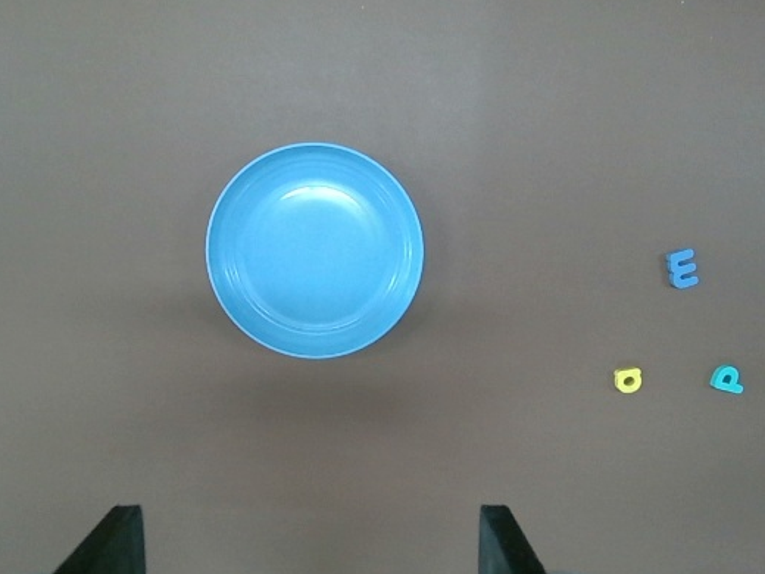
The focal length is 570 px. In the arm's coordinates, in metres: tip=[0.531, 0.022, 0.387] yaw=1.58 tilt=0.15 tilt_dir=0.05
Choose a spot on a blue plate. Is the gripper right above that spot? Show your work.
Blue plate: pixel (312, 233)
Spot straight below the gripper: (334, 273)
Offset right in the image ≈ -0.020 m
Offset up in the image ≈ 0.038 m
Image right, in the arm's axes = (cos(yaw), sin(yaw)) = (cos(1.58), sin(1.58)) = (-0.009, 1.000)
Image up, in the arm's axes = (-sin(yaw), cos(yaw)) = (-1.000, -0.009)
Move = offset right × image right + offset up × image up = -0.020 × (-0.009, 1.000) + 0.038 × (-1.000, -0.009) = (-0.038, -0.020) m
New position = tip + move = (0.531, 0.022) + (-0.038, -0.020) = (0.493, 0.002) m
Distance to move = √((-0.038)² + (-0.020)²) = 0.043 m
Lined up (within 0.02 m)? 0.043 ≥ 0.02, so no
